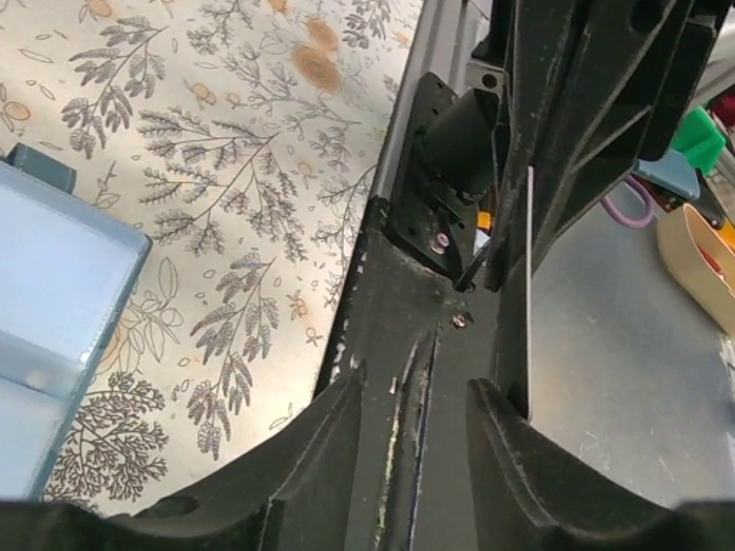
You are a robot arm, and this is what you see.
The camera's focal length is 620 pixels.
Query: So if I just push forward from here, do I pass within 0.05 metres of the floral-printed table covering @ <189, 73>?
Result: no
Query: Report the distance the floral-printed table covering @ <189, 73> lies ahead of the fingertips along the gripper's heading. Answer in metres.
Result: 0.230 metres
